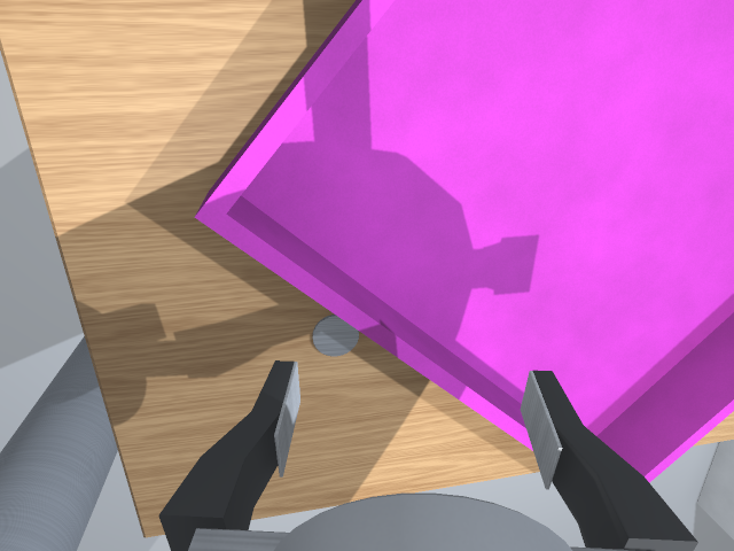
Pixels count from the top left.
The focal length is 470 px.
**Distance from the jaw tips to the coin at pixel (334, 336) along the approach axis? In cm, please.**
6.6 centimetres

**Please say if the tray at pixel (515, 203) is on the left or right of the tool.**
right

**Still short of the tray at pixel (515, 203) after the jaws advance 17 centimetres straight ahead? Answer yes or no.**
no

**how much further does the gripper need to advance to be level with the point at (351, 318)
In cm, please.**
3.5 centimetres

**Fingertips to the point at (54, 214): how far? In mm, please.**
153 millimetres

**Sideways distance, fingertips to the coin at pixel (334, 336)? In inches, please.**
1.3 inches left

